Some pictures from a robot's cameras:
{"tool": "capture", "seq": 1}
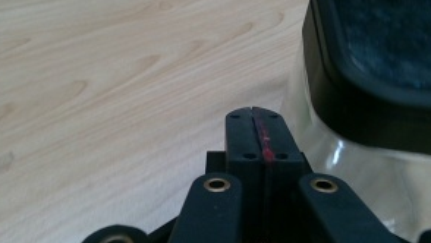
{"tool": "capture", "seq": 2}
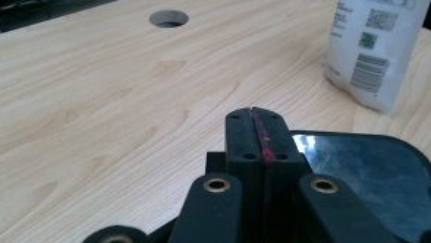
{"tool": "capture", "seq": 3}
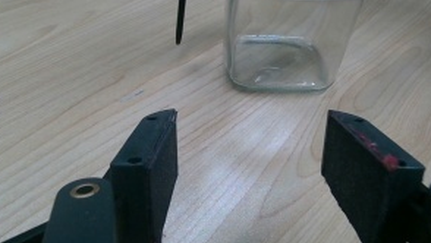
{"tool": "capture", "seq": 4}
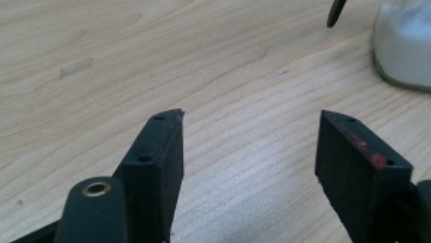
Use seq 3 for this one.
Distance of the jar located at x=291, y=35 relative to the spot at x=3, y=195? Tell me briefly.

It comes to 6.4 inches.

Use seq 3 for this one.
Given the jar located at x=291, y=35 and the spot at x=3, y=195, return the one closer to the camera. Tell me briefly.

the spot at x=3, y=195

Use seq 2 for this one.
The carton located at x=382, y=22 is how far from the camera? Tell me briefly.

Approximately 10.0 inches.

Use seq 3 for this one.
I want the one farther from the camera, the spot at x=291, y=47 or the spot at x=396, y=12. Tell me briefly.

The spot at x=396, y=12 sits farther back.

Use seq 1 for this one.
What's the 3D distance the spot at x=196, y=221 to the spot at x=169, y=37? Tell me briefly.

Straight line: 7.6 inches.

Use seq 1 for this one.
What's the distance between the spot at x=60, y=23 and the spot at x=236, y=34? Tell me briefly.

My estimate is 5.2 inches.

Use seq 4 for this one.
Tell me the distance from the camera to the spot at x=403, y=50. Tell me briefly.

It's roughly 6.8 inches from the lens.

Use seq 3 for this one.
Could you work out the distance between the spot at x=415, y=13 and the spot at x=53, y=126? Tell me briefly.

The distance is about 12.4 inches.

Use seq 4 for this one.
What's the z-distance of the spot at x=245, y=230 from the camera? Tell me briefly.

Somewhere near 5.2 inches.

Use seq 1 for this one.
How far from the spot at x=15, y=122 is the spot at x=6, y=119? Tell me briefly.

About 0.2 inches, straight-line.

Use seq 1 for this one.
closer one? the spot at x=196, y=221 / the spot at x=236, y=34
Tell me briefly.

The spot at x=196, y=221 is closer.

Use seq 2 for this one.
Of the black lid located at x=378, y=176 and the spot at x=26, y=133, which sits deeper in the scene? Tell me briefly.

The spot at x=26, y=133.

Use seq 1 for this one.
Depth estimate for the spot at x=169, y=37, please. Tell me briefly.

It's 9.2 inches away.

